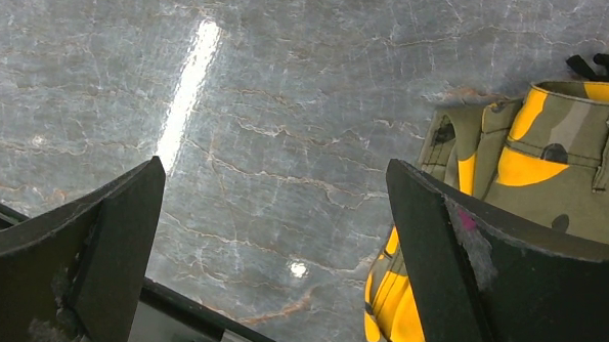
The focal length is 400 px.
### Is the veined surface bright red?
No, it's grey.

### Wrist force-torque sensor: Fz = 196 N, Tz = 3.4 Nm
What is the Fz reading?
196 N

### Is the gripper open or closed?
Open

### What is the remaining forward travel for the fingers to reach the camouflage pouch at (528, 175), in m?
0.064m

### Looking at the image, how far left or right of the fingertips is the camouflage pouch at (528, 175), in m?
0.174m right

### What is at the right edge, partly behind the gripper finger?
A patterned fabric item, possibly a bag

